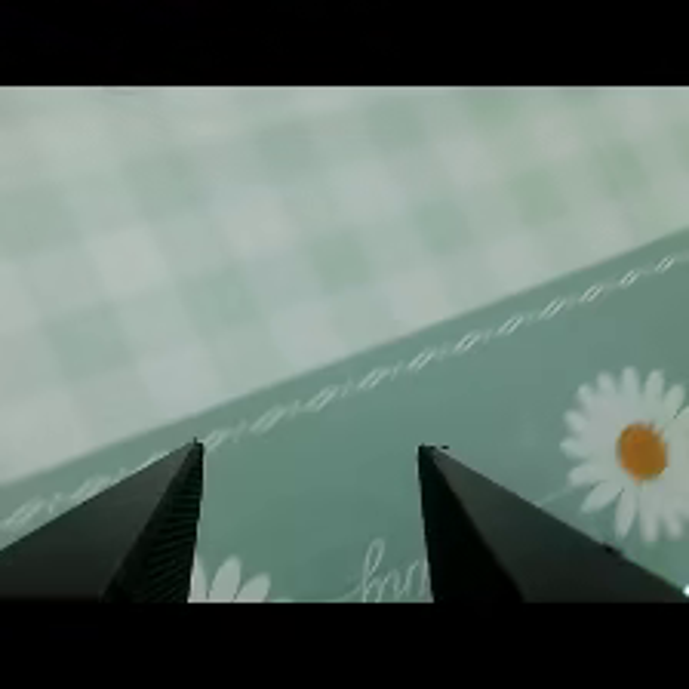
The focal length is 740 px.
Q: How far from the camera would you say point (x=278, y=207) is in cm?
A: approx. 43.9 cm
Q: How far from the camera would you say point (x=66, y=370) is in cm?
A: approx. 38.3 cm
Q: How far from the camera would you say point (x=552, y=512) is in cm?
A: approx. 45.5 cm
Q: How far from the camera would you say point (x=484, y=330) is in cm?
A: approx. 46.2 cm
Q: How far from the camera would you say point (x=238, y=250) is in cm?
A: approx. 42.5 cm
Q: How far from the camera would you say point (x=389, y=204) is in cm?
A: approx. 46.2 cm
